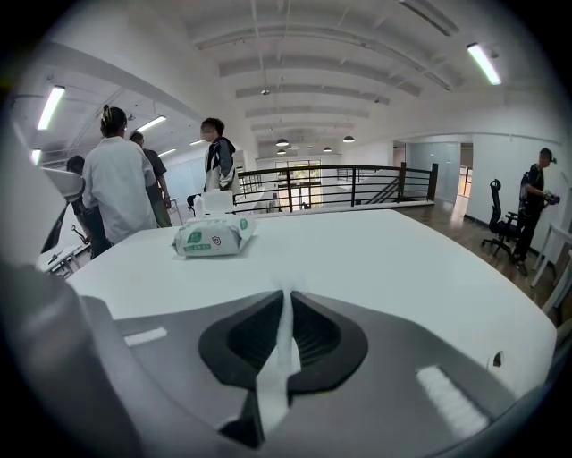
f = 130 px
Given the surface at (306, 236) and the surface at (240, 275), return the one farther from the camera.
surface at (306, 236)
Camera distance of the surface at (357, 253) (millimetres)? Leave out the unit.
228
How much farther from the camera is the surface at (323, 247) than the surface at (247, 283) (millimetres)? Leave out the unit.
78
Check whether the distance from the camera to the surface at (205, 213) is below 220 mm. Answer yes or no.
no
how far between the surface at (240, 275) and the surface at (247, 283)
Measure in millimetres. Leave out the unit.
24
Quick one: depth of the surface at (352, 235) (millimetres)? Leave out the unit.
295
